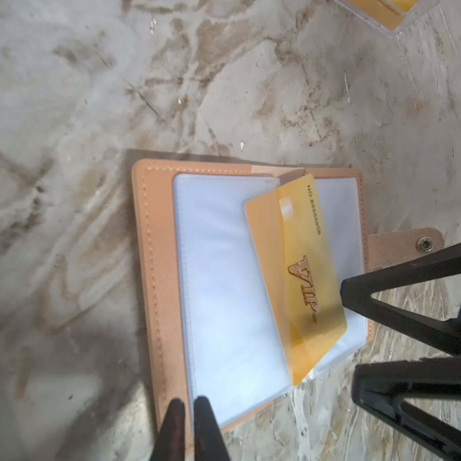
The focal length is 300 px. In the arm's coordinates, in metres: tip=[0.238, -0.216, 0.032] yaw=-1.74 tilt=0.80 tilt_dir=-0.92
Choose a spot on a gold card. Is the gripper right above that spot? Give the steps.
Gold card: at (283, 214)
Spot straight below the gripper: (163, 396)
Gap right in the image ≈ 0.060 m
Gap up in the image ≈ 0.067 m
Image right, in the arm's axes = (cos(yaw), sin(yaw)) = (cos(-1.74), sin(-1.74)) = (-0.168, -0.986)
Image up, in the arm's axes = (-sin(yaw), cos(yaw)) = (0.986, -0.168)
Move = gap right · image right + gap up · image up = 0.060 · (-0.168, -0.986) + 0.067 · (0.986, -0.168) = (0.056, -0.070) m
Goal = tip + move = (0.238, -0.216) + (0.056, -0.070) = (0.294, -0.286) m
Length of the move = √(0.056² + (-0.070)²) = 0.090 m
Lined up (within 0.02 m)? 0.090 ≥ 0.02, so no
